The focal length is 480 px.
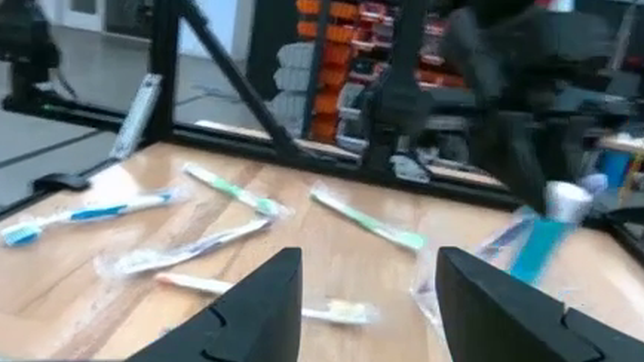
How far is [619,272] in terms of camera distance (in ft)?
1.946

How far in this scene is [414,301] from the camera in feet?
1.474

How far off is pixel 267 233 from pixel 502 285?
457 millimetres

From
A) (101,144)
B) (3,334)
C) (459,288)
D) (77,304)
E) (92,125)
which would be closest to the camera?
(459,288)

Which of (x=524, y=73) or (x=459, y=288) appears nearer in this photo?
(x=459, y=288)

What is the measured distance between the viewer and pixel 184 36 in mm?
727

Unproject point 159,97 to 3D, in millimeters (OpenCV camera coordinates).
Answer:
(-254, -131, 748)

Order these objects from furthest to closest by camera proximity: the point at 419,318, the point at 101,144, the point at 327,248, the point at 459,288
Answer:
the point at 101,144
the point at 327,248
the point at 419,318
the point at 459,288

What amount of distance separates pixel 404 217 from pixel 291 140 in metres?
0.225

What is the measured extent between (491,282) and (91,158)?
2.170 feet

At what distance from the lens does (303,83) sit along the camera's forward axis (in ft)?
8.981

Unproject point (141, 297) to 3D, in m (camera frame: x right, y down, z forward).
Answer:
(-0.146, 0.094, 0.386)

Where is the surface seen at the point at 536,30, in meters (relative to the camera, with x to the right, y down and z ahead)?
(0.155, -0.109, 0.345)

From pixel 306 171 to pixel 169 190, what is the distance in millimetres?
234

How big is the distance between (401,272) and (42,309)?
32.7 cm

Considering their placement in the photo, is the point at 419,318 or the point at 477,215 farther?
the point at 477,215

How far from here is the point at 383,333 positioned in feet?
1.300

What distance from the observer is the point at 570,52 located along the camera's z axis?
1.097 feet

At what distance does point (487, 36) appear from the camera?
39.1cm

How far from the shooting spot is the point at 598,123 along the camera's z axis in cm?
38.3

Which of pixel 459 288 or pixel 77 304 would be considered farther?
pixel 77 304

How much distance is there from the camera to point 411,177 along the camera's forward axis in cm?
75.2

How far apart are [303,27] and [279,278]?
274.4 centimetres
